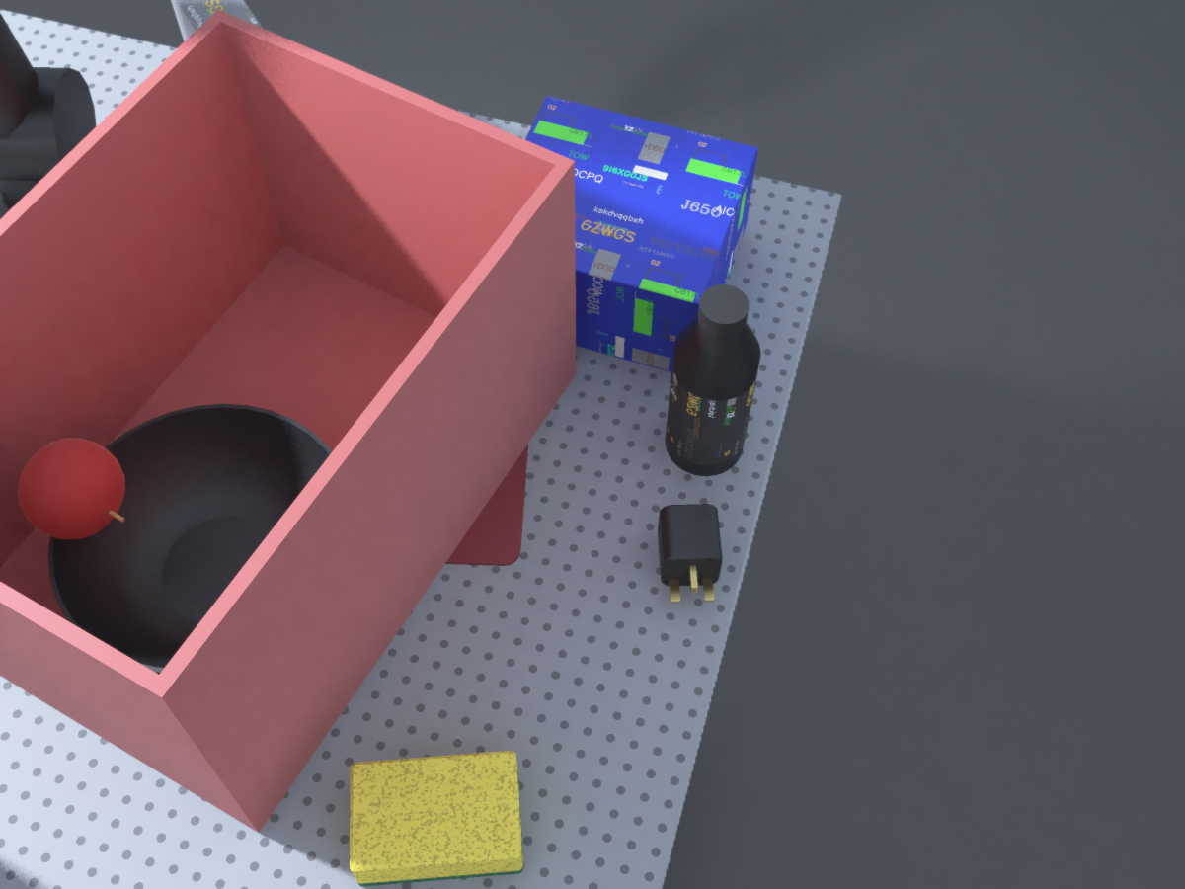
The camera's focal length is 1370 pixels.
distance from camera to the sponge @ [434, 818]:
0.783 metres.
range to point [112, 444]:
0.882 metres.
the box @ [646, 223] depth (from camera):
0.946 metres.
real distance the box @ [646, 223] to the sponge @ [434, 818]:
0.421 metres.
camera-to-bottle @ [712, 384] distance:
0.851 metres.
